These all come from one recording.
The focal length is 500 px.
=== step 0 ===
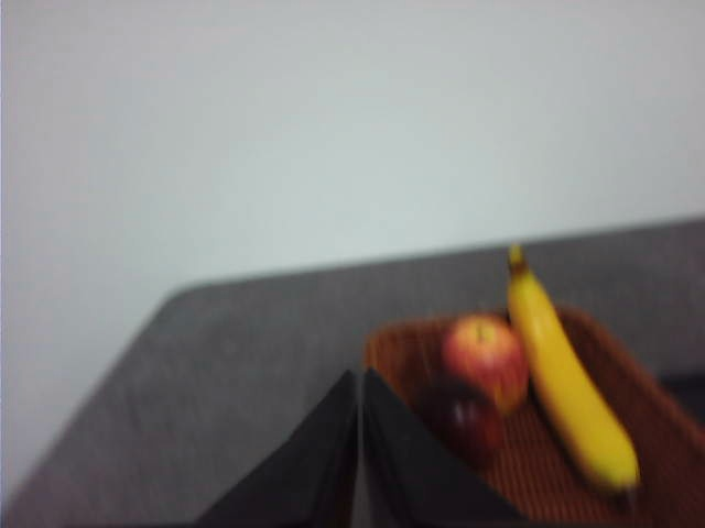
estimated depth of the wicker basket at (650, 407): 12.9 inches
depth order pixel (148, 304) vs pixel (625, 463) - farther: pixel (148, 304)
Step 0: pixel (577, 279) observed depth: 24.6 inches
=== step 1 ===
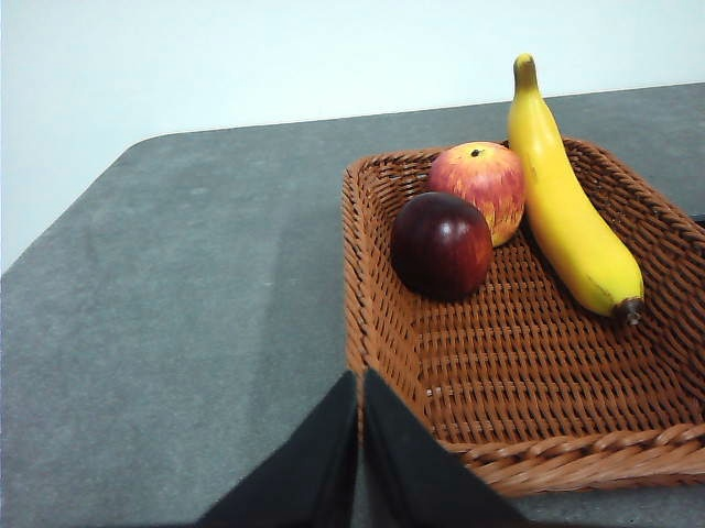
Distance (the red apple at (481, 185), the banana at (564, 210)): 2.1 inches
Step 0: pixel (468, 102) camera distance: 26.7 inches
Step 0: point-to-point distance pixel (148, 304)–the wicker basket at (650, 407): 26.4 inches
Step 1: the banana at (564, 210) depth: 12.7 inches
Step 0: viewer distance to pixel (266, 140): 26.8 inches
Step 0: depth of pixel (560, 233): 29.9 inches
